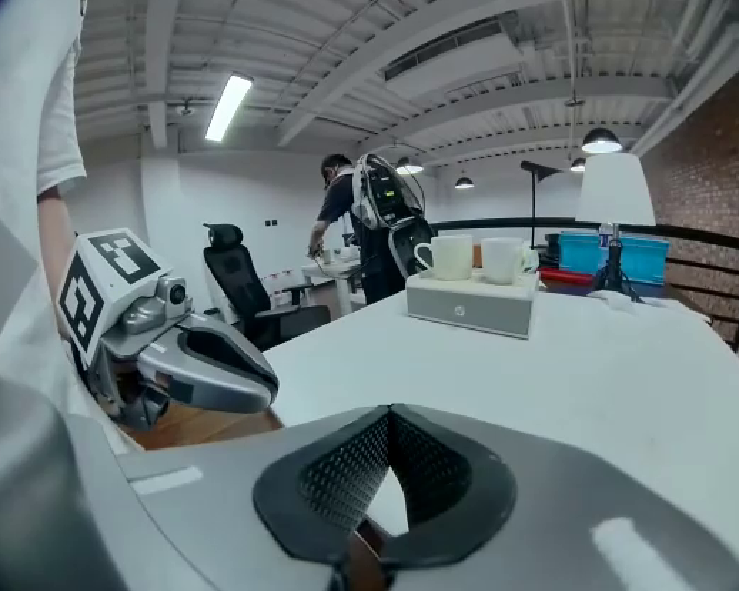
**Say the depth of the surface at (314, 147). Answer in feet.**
I'd estimate 12.4 ft.

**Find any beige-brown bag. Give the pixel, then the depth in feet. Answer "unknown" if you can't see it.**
unknown

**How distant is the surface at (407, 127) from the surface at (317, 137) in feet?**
5.7 ft

